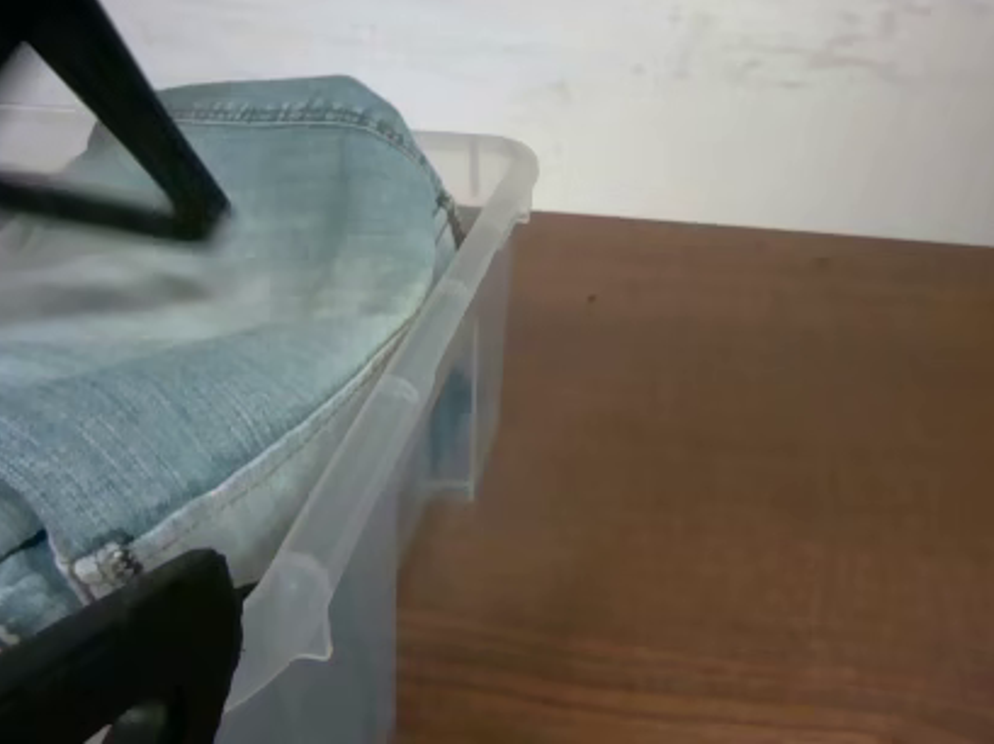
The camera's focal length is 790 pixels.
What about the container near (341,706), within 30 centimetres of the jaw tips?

yes

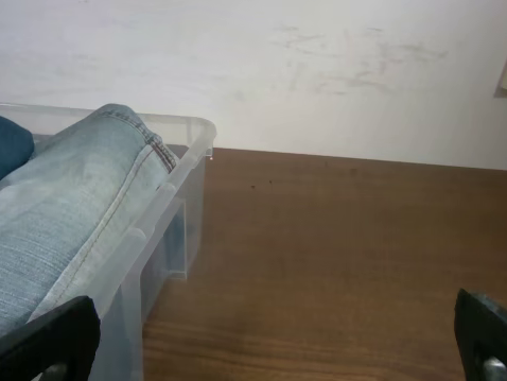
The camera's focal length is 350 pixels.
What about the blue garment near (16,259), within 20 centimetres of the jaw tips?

yes

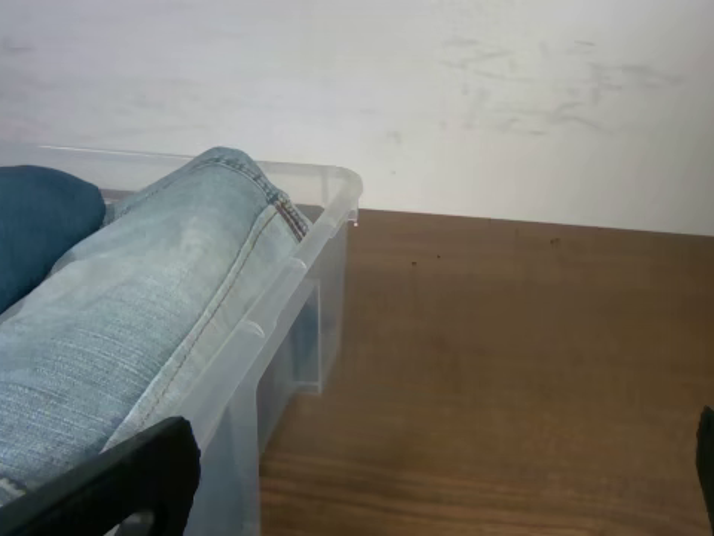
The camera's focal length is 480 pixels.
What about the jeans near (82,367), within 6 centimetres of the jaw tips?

no

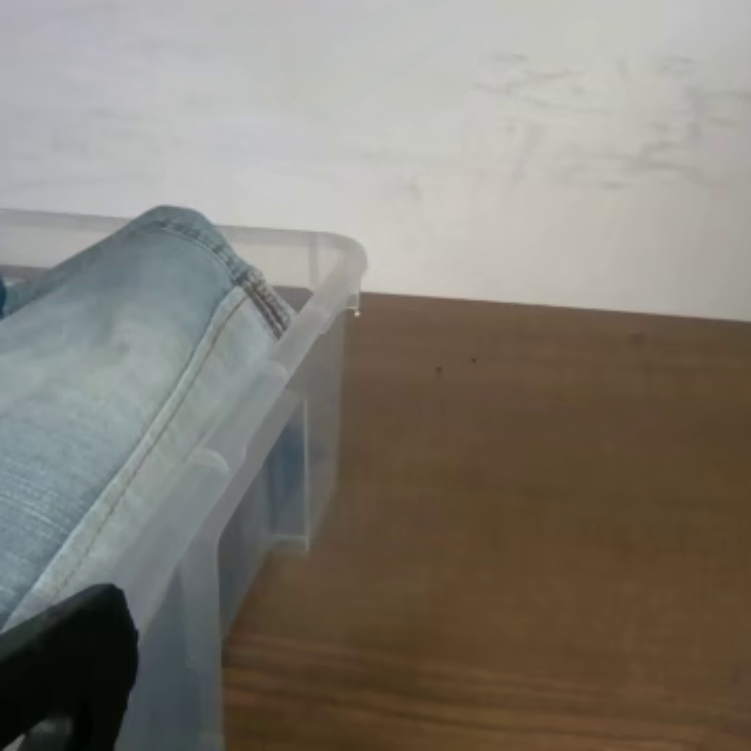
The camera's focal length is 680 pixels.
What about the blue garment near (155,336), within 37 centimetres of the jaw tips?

yes

